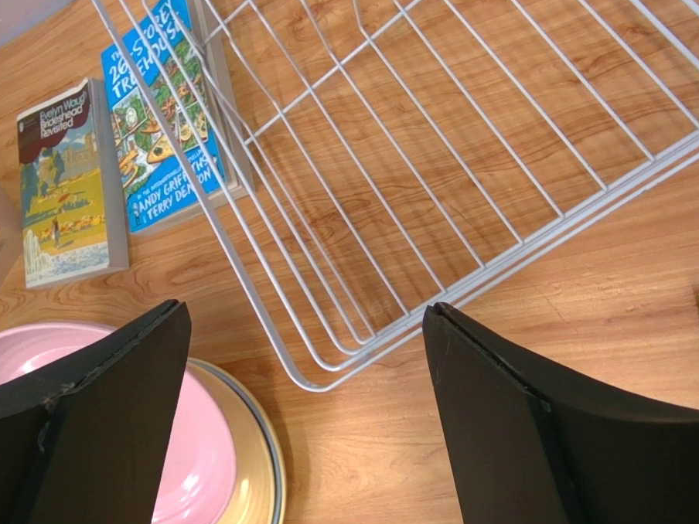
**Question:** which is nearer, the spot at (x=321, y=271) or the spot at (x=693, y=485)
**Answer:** Going with the spot at (x=693, y=485).

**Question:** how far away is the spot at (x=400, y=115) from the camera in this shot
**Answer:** 15.5 in from the camera.

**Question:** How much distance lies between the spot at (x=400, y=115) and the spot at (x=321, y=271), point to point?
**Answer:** Around 5.5 in, point to point.

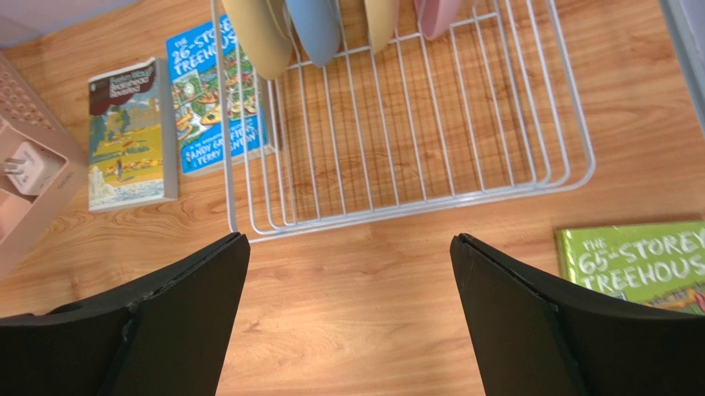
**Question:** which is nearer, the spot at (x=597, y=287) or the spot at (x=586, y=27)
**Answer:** Going with the spot at (x=597, y=287).

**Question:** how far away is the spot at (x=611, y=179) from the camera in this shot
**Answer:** 14.2 in from the camera.

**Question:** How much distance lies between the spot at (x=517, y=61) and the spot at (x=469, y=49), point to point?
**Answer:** Around 2.2 in, point to point.

